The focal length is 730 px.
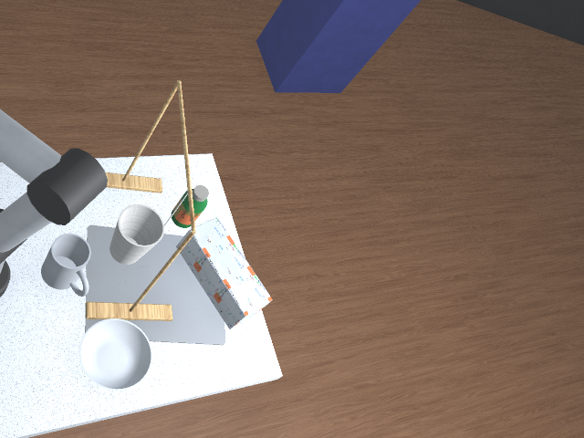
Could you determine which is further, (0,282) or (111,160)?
(111,160)

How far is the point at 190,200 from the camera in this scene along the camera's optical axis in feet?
3.597

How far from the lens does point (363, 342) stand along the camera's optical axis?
2651 mm

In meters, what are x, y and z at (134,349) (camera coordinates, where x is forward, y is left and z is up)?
(1.301, 0.282, -0.232)

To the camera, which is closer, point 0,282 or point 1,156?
point 1,156

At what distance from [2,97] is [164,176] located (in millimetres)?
1196

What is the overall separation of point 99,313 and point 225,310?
0.241 metres

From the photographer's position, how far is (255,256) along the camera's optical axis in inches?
102.50

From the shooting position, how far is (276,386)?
2.406 metres

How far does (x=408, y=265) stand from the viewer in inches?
115.19

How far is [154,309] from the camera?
135.0 centimetres

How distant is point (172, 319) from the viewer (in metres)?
1.360

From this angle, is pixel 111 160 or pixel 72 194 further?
pixel 111 160

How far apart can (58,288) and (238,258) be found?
337mm

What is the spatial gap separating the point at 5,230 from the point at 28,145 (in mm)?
175

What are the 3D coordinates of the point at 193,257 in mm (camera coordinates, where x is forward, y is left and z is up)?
(1413, 190, -75)

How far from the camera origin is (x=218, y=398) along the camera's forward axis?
229.2 centimetres
